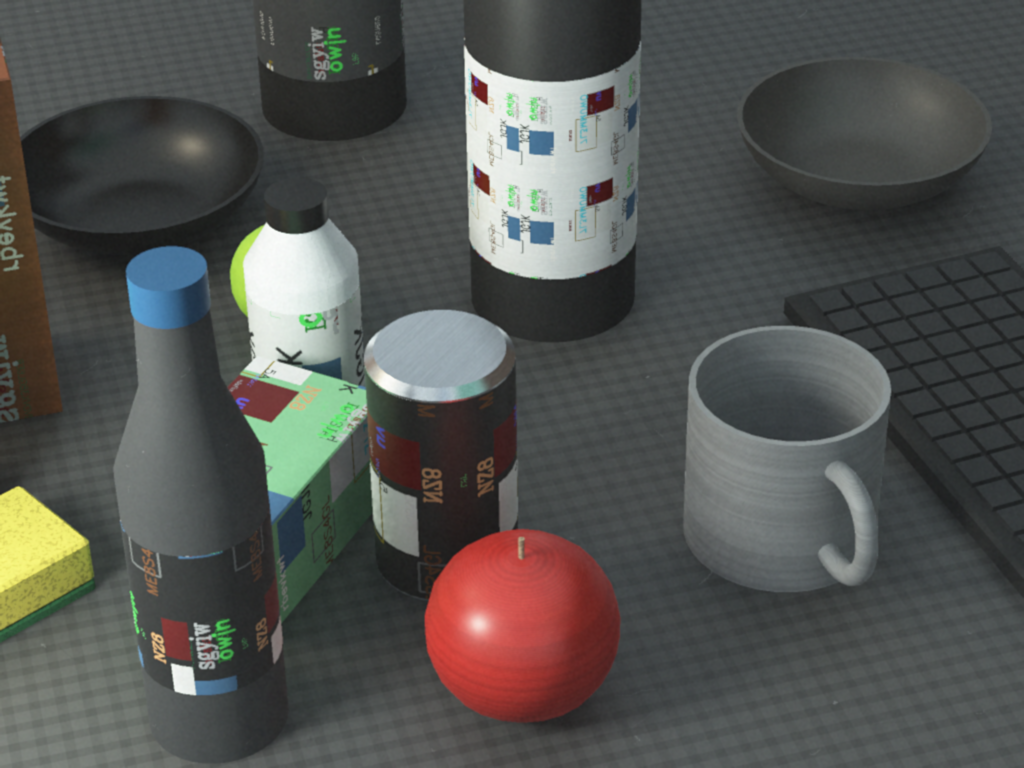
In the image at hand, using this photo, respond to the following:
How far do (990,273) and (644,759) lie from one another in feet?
1.289

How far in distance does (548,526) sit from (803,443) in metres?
0.147

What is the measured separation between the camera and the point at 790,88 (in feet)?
4.593

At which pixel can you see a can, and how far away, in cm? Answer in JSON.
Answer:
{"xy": [439, 441], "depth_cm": 102.2}

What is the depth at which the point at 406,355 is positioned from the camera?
102.9 centimetres

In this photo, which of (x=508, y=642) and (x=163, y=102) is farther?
(x=163, y=102)

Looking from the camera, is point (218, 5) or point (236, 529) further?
point (218, 5)

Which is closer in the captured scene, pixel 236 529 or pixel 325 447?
pixel 236 529

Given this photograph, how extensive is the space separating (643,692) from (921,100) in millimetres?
505

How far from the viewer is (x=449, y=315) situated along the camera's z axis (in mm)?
1053

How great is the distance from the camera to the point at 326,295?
1.136 m

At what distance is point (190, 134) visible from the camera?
1379 millimetres

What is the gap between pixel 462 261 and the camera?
1.307m

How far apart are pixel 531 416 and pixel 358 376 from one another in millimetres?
89

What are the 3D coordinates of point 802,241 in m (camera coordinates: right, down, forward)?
(0.161, -0.079, 1.319)

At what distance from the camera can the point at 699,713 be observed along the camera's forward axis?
102.4 cm

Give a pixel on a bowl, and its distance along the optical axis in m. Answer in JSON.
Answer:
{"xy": [138, 172], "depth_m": 1.376}

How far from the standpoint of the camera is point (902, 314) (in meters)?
1.235

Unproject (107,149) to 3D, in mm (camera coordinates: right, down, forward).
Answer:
(-234, -136, 1378)
